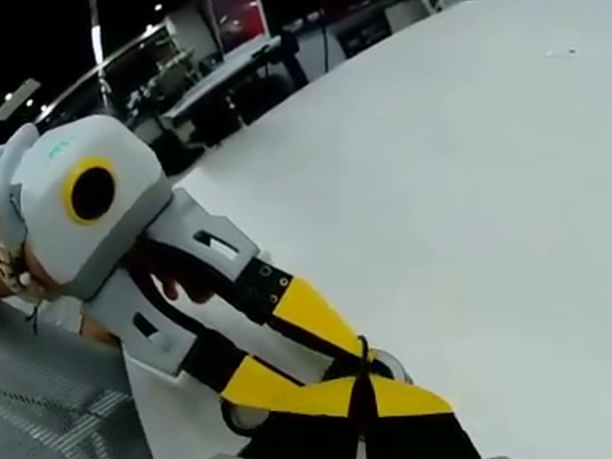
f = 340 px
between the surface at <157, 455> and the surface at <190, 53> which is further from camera the surface at <190, 53>
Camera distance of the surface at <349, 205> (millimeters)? Approximately 269 millimeters.
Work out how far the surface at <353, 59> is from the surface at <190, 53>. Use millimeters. They're about 3559 millimeters apart.
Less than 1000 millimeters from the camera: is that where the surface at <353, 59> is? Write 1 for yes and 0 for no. 1
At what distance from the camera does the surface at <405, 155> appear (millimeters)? Looks like 284 millimeters.
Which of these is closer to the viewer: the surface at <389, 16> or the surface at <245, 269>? The surface at <245, 269> is in front.
